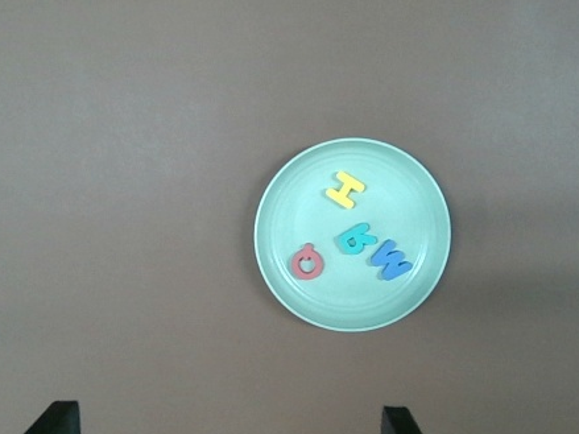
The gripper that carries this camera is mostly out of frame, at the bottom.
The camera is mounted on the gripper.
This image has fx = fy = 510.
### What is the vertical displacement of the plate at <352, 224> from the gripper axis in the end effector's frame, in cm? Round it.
4 cm up

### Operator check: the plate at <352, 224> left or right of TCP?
right

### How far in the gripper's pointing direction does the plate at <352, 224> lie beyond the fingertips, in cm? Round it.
around 38 cm

